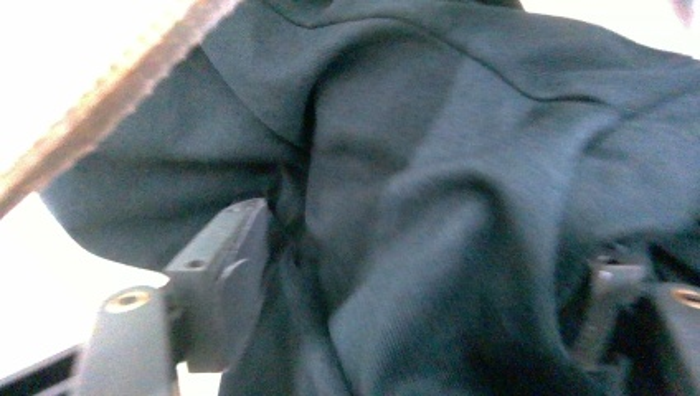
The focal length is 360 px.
What distance separates the spot at x=269, y=311 from the camera in cm? Reply in plain English.
About 10.0 cm.

So how far is the spot at x=293, y=302 from the spot at x=633, y=312 in cm? Reply in plain English.
Just about 7.6 cm.

Measure the spot at x=415, y=96 to the spot at x=458, y=134, straight line. Answer in cm. Reply in plain English.
Roughly 1.7 cm in a straight line.

how far is it the spot at x=190, y=183 to the spot at x=269, y=311
Answer in cm. Reply in plain English.
Just about 4.9 cm.

Is it the spot at x=458, y=134 or the spot at x=190, y=183 that's farther from the camera? Reply in plain English.
The spot at x=190, y=183 lies farther out.

